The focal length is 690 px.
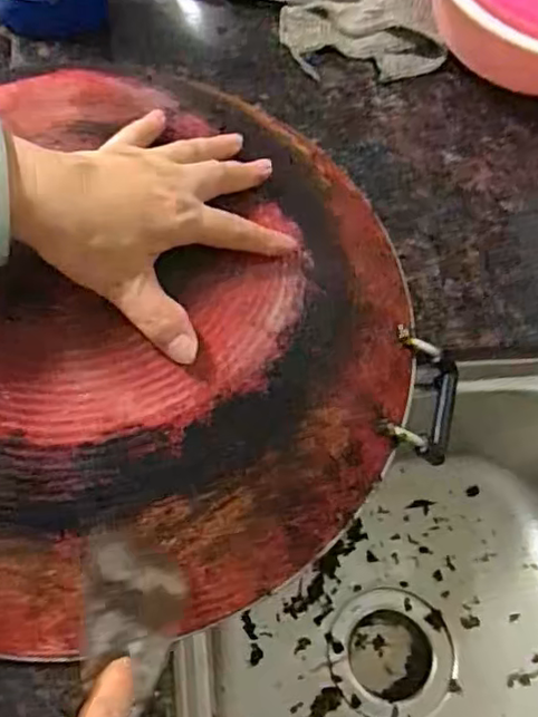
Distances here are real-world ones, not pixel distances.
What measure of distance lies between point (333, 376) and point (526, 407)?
0.686 ft

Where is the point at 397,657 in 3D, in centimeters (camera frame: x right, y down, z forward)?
(11.9, 27.9, 63.6)

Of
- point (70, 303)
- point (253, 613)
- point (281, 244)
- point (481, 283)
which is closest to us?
point (70, 303)

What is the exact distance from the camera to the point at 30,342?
14.01 inches

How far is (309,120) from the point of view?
612 mm

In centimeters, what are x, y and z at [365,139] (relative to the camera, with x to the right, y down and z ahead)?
(8.3, -18.8, 61.1)

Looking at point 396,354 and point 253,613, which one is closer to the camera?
point 396,354

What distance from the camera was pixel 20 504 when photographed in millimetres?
358

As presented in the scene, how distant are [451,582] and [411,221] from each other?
337 mm

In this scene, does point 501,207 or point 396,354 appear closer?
point 396,354

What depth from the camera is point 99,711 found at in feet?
0.924

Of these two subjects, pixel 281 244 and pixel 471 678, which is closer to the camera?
pixel 281 244

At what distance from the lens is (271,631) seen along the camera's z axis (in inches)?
24.04

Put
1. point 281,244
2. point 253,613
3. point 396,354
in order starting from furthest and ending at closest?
point 253,613 → point 396,354 → point 281,244

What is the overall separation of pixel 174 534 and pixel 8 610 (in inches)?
4.05

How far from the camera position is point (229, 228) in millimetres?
387

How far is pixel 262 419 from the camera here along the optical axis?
394 millimetres

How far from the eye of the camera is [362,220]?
0.527 meters

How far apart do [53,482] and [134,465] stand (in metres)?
0.043

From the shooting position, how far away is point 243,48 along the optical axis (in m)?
0.644

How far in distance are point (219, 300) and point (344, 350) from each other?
96mm

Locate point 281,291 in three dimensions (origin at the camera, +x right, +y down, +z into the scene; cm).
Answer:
(0.7, -3.9, 41.2)

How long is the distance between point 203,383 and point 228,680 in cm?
33.2
